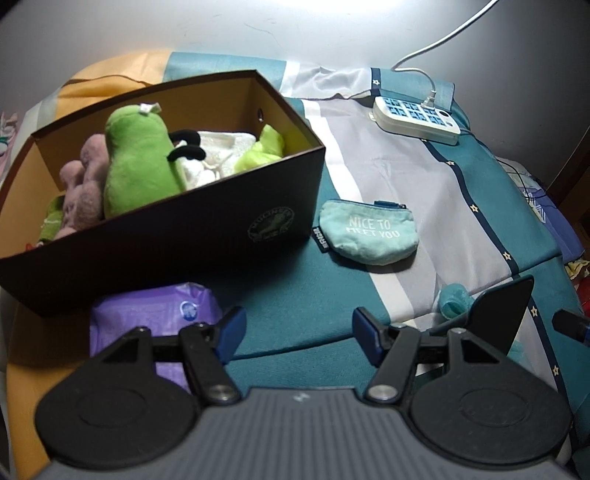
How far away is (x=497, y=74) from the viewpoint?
0.521 metres

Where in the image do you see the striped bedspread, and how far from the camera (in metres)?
[424, 192], 0.346 metres

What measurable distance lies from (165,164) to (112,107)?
0.182m

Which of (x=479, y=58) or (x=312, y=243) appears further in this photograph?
(x=479, y=58)

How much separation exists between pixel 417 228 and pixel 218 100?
11.81 inches

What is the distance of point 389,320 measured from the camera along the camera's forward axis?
237 millimetres

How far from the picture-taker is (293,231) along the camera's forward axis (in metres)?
0.263

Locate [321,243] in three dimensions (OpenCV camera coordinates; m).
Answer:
(0.017, -0.002, 0.281)

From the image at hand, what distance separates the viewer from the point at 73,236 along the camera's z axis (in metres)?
0.129

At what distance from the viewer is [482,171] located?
0.410 m

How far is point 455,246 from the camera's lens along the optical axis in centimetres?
30.4

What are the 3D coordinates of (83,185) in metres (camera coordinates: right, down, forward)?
(-0.213, -0.058, 0.196)

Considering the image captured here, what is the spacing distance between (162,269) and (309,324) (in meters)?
0.133

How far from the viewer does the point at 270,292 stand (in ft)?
0.802

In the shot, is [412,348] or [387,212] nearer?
[412,348]

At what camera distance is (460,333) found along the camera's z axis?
0.087 m

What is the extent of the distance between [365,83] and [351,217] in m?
0.362

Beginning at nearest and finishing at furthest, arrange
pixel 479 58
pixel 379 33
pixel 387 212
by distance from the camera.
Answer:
pixel 387 212 → pixel 379 33 → pixel 479 58
